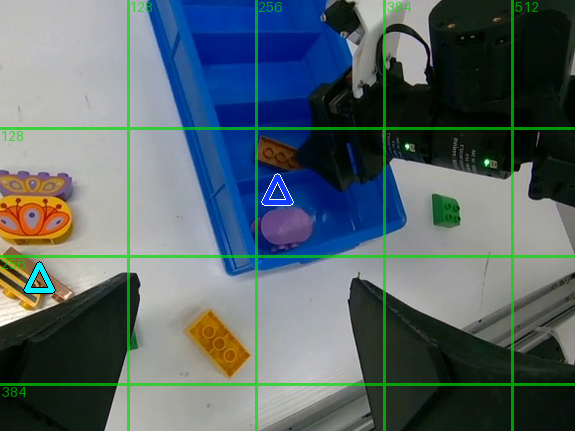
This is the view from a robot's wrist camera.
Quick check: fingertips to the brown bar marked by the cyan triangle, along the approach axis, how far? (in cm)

10.0

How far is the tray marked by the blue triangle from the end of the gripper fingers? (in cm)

32.6

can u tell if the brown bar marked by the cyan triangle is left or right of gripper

left

